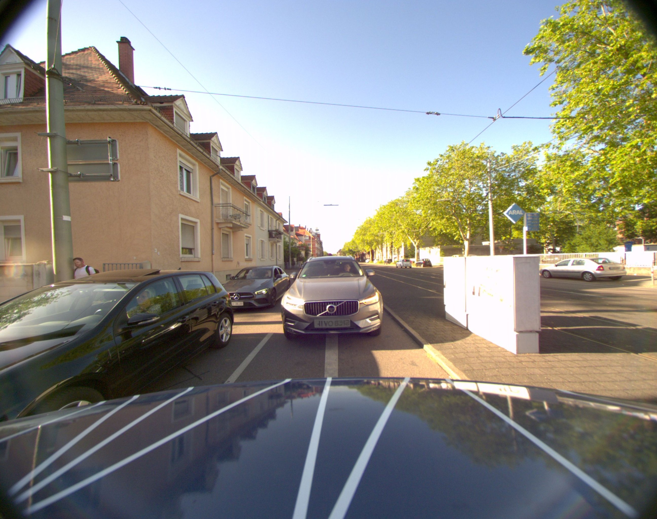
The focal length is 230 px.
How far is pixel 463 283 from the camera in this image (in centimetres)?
443

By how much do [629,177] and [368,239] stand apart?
192 ft

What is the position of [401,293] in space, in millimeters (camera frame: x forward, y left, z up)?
(10223, -3189, -1367)

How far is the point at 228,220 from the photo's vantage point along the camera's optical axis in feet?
47.1

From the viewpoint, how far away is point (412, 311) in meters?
6.72

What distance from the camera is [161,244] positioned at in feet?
32.4

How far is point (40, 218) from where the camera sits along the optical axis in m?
9.22

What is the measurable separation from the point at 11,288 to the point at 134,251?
364 cm

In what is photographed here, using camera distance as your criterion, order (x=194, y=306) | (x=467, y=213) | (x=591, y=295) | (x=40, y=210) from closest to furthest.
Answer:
(x=194, y=306) → (x=591, y=295) → (x=40, y=210) → (x=467, y=213)

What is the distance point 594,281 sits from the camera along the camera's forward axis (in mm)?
13591

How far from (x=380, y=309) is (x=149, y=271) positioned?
9.55 metres

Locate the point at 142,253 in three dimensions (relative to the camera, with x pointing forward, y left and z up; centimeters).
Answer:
(925, 752, 36)

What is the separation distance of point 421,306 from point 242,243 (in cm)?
1545

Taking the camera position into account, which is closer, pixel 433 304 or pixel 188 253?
pixel 433 304

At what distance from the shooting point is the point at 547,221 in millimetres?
41593

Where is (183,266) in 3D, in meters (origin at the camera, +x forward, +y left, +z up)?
(11.31, 7.16, -0.23)

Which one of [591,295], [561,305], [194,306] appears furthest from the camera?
[591,295]

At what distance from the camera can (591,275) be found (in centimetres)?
1362

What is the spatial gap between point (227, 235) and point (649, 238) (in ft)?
234

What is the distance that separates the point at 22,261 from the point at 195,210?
6768 mm

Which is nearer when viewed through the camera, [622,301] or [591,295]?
[622,301]

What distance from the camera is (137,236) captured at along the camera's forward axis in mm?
9237

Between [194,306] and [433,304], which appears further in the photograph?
[433,304]
